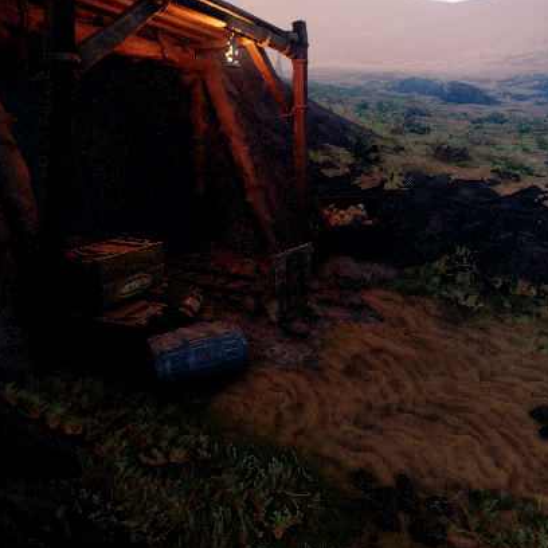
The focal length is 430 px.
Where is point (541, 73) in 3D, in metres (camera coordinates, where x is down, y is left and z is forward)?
(-30.44, -40.64, 58.65)

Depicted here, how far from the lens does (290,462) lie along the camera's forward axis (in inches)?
157

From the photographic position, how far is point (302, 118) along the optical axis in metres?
8.45

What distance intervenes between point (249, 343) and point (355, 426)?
6.19 feet

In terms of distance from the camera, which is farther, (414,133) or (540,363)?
(414,133)

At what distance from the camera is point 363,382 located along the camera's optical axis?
17.6 feet

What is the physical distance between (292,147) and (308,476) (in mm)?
9150

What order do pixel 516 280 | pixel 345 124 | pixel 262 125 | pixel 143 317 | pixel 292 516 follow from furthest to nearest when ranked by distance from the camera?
1. pixel 345 124
2. pixel 262 125
3. pixel 516 280
4. pixel 143 317
5. pixel 292 516

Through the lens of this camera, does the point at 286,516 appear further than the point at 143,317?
No

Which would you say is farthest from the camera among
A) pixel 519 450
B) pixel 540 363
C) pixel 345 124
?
pixel 345 124

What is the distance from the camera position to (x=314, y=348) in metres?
5.91

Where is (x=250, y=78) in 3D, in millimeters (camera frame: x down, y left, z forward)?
(-5481, 639, 11639)

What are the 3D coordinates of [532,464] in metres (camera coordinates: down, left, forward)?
(1.78, -2.44, 4.01)

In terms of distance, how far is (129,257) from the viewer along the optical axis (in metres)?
5.40

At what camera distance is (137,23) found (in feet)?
17.3

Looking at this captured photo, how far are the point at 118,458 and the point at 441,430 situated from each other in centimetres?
308

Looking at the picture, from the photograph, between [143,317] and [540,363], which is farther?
[540,363]

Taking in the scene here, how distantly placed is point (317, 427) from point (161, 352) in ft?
5.77

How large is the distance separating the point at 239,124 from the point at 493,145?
41.7 ft

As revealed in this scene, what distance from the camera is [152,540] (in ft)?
9.02

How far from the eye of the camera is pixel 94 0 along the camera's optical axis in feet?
21.5

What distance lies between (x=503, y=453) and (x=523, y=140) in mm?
19965

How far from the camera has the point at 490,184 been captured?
32.0ft
